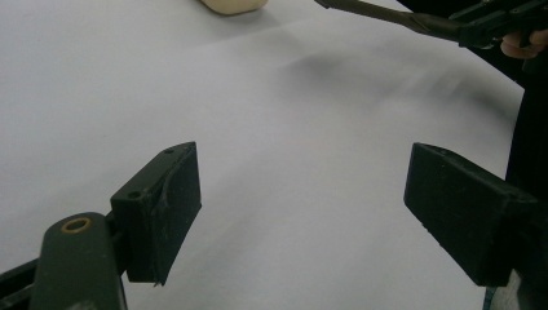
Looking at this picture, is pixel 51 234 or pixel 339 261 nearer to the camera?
pixel 51 234

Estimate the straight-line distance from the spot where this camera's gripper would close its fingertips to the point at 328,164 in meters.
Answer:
0.112

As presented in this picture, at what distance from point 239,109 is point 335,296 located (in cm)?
14.6

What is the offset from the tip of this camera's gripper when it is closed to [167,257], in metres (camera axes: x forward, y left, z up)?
(-0.037, 0.038, -0.025)

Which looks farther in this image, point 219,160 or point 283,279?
point 219,160

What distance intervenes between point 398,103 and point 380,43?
0.397ft

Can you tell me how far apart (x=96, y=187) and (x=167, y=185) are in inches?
3.98

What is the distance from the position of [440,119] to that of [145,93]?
30.5cm

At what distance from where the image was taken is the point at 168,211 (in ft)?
0.247

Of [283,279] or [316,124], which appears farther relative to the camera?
[316,124]

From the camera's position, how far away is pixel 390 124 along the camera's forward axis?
280 millimetres

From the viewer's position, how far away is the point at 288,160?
207mm

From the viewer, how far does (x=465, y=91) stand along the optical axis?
38.2 centimetres

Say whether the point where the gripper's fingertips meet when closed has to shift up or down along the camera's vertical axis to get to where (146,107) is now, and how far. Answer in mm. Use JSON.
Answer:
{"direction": "up", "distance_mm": 34}

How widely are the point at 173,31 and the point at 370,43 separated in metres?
0.252

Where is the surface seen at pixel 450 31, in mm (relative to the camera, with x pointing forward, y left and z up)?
(281, -178, 125)

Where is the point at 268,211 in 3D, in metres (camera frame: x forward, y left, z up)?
(0.177, 0.004, -0.035)

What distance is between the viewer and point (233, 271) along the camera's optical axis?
14.8cm

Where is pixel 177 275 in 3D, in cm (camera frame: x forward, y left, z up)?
(13.8, 4.8, -6.0)

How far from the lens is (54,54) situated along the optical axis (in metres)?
0.192

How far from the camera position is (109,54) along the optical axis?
20.8cm

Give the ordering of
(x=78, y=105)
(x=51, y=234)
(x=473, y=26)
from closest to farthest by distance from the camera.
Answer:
(x=51, y=234)
(x=78, y=105)
(x=473, y=26)

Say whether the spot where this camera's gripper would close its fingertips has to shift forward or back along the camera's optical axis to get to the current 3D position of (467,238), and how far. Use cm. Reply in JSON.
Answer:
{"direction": "back", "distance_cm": 3.7}

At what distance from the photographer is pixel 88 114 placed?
0.174m

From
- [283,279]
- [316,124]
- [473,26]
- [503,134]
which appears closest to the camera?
[283,279]

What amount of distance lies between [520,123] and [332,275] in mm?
403

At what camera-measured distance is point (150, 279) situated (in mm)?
70
